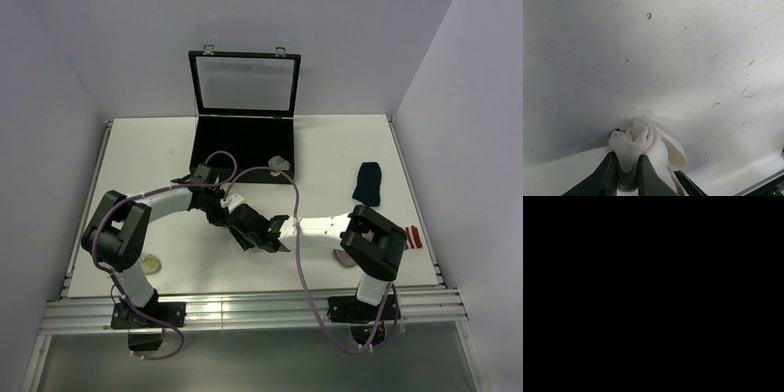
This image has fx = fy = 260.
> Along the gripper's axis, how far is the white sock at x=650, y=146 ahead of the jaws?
1.0 cm
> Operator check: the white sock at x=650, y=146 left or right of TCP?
right
